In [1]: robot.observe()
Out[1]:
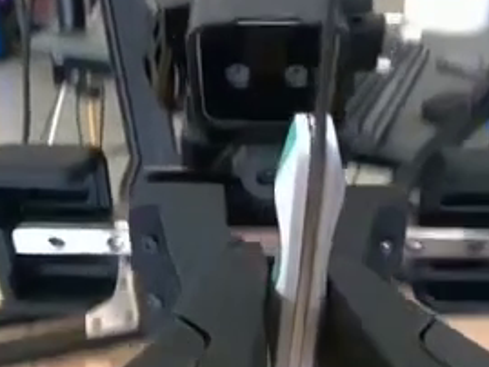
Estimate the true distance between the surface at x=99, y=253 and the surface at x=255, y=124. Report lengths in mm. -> Approx. 71 mm
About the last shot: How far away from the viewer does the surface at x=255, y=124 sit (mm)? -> Approx. 193 mm
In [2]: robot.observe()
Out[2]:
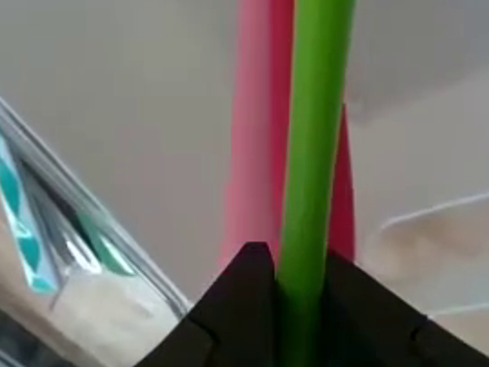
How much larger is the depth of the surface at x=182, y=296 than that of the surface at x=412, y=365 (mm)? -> Approx. 232 mm
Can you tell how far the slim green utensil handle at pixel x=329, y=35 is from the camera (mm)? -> Approx. 72 mm
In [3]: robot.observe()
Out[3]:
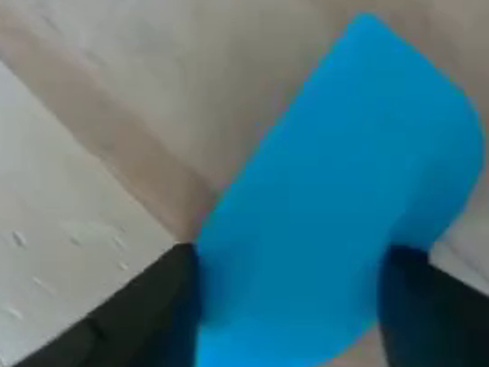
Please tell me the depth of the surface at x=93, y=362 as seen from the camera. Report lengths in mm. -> Approx. 64 mm
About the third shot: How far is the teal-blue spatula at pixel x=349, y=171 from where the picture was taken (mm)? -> Approx. 102 mm
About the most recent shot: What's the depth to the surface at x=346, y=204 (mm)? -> Approx. 103 mm
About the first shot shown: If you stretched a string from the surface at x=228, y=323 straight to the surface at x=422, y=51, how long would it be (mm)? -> Approx. 1068 mm
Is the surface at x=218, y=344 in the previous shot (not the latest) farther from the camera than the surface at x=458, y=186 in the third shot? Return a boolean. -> False
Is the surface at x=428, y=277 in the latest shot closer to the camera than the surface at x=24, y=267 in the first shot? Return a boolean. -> True
